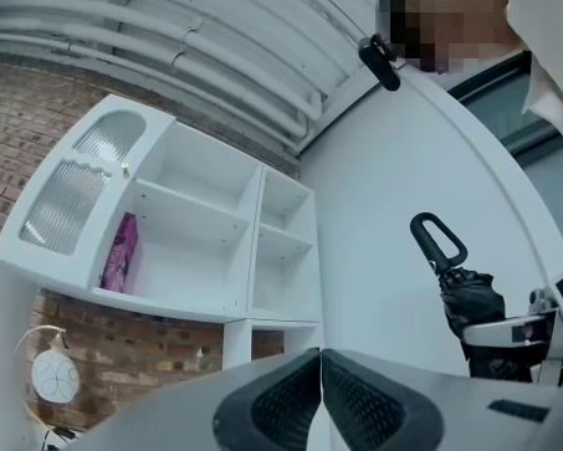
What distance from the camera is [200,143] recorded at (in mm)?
729

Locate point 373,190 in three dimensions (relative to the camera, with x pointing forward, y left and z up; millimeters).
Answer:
(900, -467, 193)

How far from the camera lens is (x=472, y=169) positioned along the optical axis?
0.489 meters

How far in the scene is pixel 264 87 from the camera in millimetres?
1069

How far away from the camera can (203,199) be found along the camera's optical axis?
89.0 centimetres

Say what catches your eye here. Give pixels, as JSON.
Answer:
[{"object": "pink box", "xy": [121, 252]}]

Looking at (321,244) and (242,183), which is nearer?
(242,183)

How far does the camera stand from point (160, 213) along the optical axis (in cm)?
57.5

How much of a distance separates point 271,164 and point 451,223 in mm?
1239

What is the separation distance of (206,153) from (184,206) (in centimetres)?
30.1

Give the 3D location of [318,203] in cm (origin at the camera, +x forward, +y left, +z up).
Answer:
(128.0, -25.2, 15.8)

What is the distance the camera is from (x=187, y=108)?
119.1cm

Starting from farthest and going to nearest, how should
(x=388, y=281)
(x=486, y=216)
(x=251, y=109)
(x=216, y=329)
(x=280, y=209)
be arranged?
1. (x=251, y=109)
2. (x=280, y=209)
3. (x=216, y=329)
4. (x=388, y=281)
5. (x=486, y=216)

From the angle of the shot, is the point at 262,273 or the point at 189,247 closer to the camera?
the point at 189,247

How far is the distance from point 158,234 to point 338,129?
1430mm

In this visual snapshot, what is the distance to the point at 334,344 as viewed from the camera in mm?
745

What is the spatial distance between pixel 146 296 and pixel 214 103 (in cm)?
121.8

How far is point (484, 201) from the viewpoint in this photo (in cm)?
42.7
